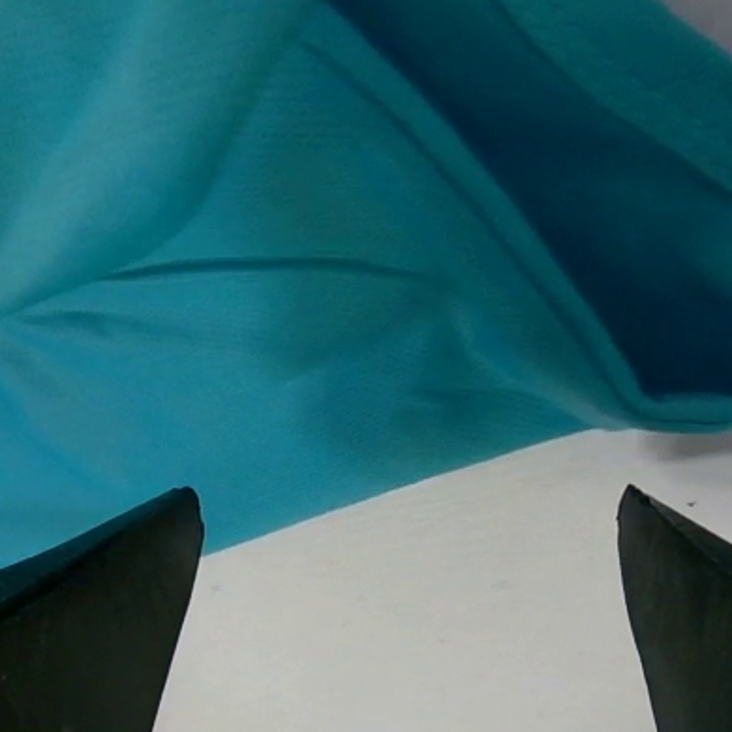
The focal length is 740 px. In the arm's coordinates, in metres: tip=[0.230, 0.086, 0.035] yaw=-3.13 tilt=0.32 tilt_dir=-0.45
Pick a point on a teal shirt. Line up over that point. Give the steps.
Teal shirt: at (293, 244)
Going straight down, the gripper lands at: (436, 439)
Offset right in the picture: about -0.028 m
Offset up in the picture: about 0.044 m
Picture right, in the arm's axes = (cos(yaw), sin(yaw)) = (cos(-3.13), sin(-3.13)) = (-1.000, -0.012)
Picture up, in the arm's axes = (-sin(yaw), cos(yaw)) = (0.012, -1.000)
Move = offset right * picture right + offset up * picture up = -0.028 * (-1.000, -0.012) + 0.044 * (0.012, -1.000) = (0.029, -0.044) m
New position = tip + move = (0.230, 0.086) + (0.029, -0.044) = (0.259, 0.042) m
Distance to move = sqrt(0.029^2 + (-0.044)^2) = 0.053 m
Lined up already (within 0.02 m)? 0.053 >= 0.02, so no
